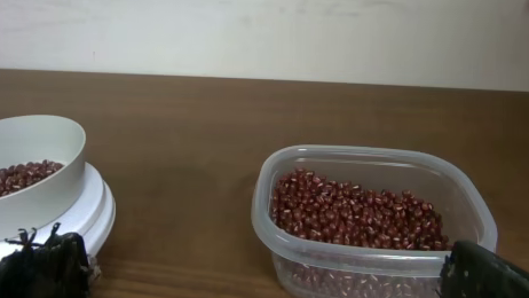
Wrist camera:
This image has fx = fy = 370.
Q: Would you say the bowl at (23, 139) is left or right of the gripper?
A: left
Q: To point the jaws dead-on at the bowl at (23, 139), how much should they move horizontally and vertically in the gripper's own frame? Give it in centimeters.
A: left by 22.4 centimeters / down by 8.3 centimeters
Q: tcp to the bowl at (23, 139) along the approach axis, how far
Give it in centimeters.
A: approximately 22.1 centimeters
